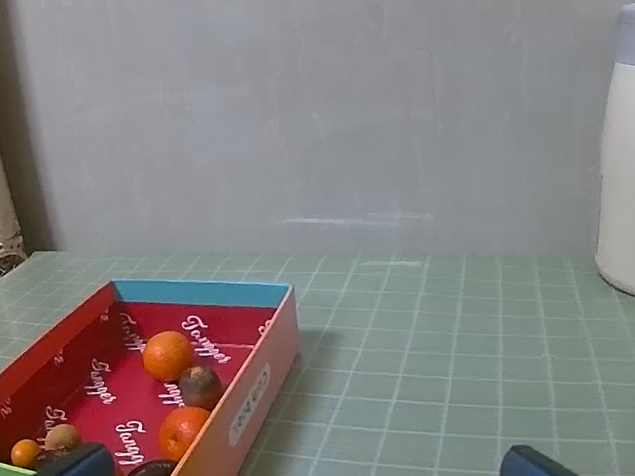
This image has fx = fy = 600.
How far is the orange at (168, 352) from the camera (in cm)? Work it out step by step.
Real size ≈ 4.0 cm
Opposite edges: (148, 373), (185, 336)
Size in pixels = √((185 - 148)² + (373 - 336)²) = 52 px
Depth = focal length × real size / size in pixels = 600 × 4.0 / 52 = 46.2 cm
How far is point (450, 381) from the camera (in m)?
0.42
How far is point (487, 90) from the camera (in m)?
0.57
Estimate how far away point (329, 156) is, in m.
0.66
